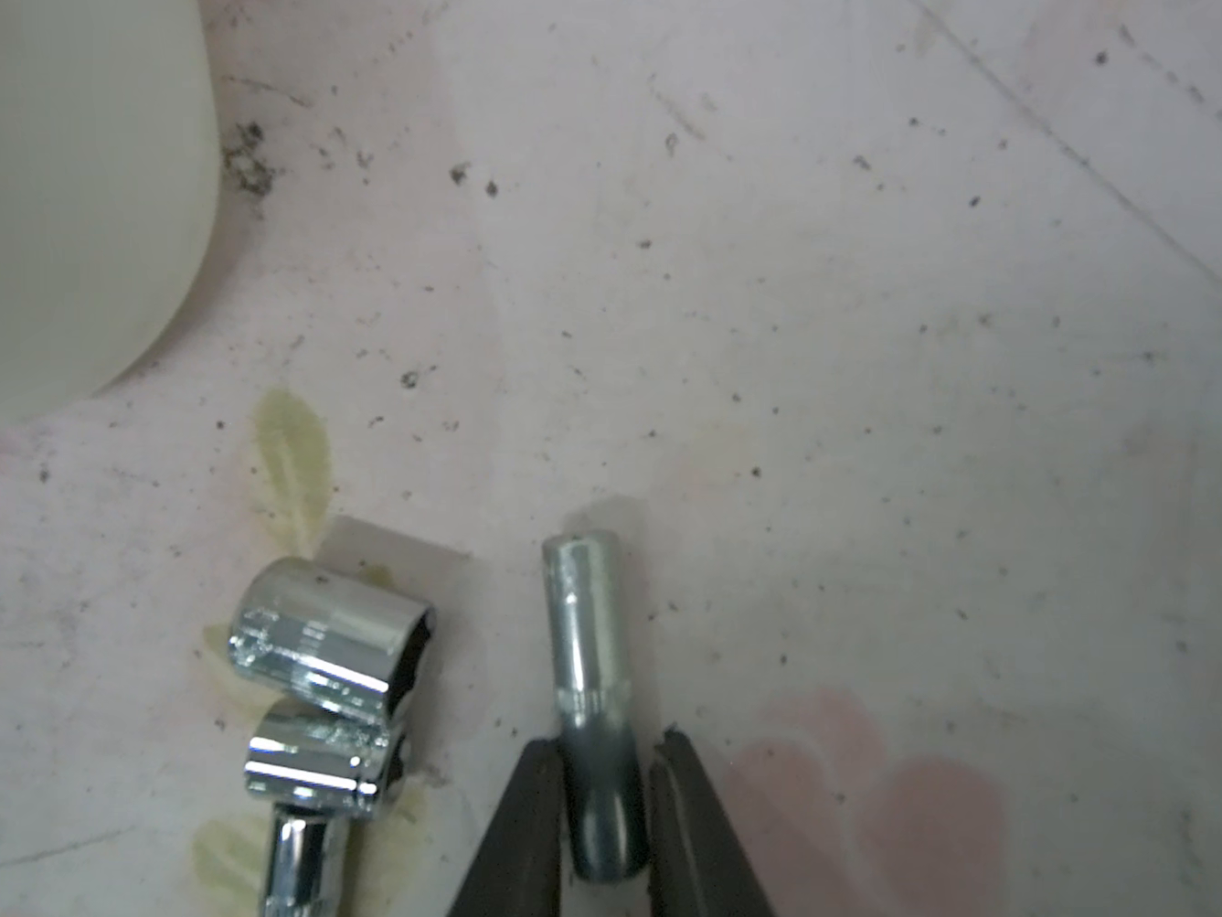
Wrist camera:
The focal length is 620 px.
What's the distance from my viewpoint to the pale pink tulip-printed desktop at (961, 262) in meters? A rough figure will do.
It's 0.10 m away.
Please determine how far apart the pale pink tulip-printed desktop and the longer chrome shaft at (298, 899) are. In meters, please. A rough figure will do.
Approximately 0.14 m.
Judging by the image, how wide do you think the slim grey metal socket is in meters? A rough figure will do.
Maybe 0.01 m.
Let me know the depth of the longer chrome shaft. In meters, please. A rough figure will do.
It's about 0.09 m away.
